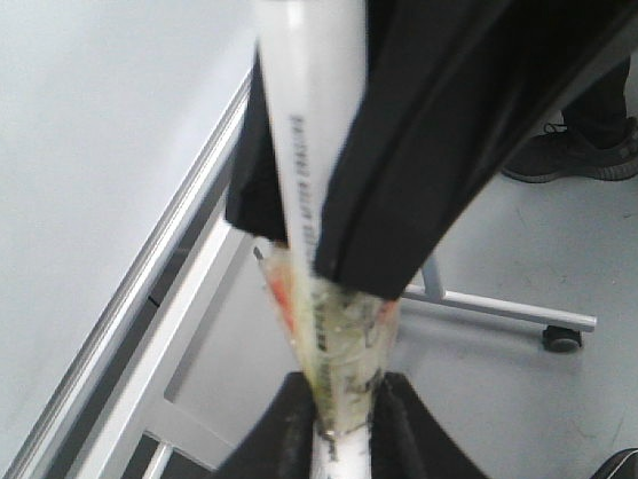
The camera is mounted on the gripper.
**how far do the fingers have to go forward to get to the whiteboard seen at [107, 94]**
0.185 m

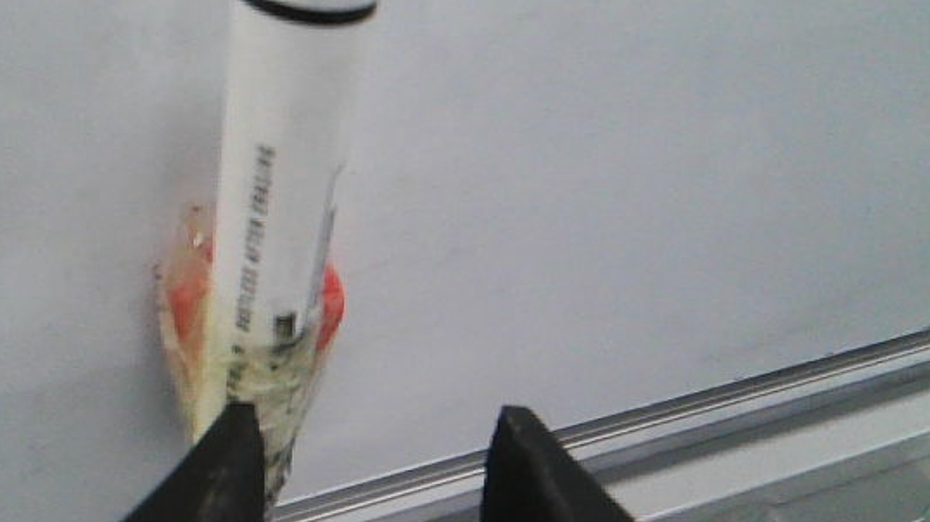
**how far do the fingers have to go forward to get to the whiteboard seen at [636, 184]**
0.051 m

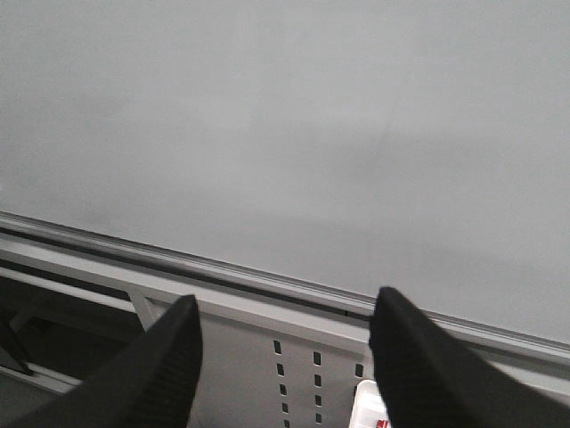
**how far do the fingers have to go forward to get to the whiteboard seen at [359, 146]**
0.140 m

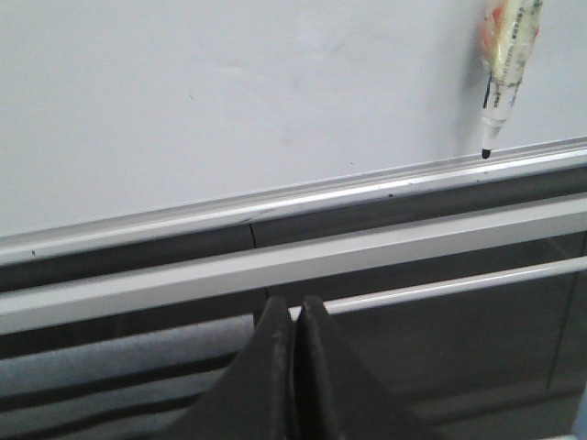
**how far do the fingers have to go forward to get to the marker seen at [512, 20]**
0.138 m

